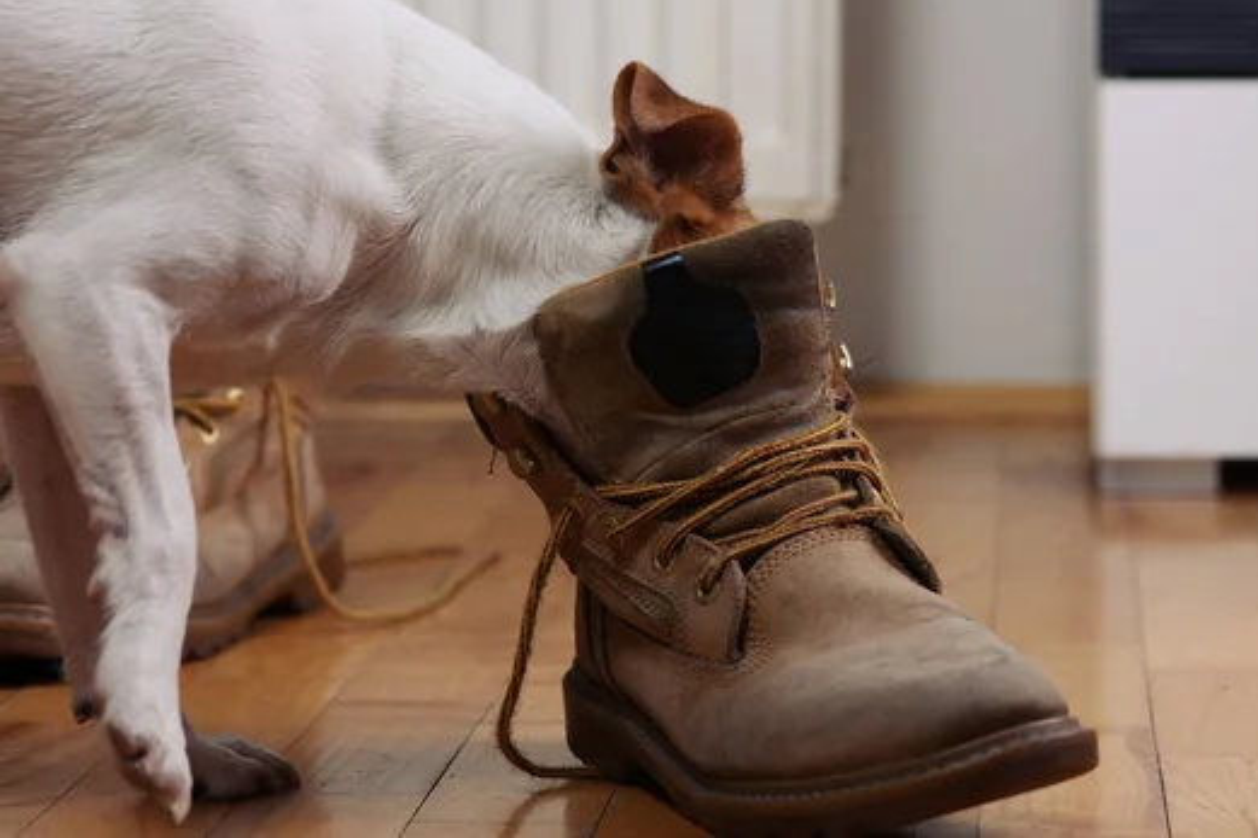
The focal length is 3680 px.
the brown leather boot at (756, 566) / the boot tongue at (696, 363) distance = 0.08 metres.
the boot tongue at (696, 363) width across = 0.11 metres.
